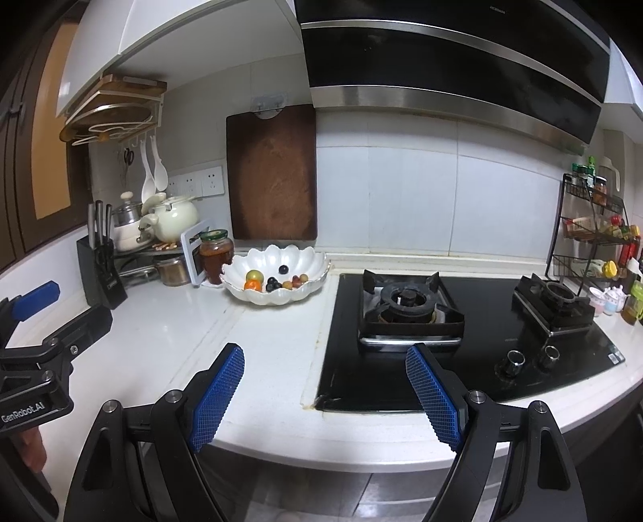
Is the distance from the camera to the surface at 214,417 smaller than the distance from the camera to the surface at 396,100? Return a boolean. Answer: True
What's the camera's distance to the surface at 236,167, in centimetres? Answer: 64
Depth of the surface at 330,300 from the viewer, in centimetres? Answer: 60
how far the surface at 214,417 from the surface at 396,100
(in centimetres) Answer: 63
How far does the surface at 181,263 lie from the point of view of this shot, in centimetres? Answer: 65
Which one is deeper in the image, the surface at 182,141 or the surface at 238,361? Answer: surface at 182,141
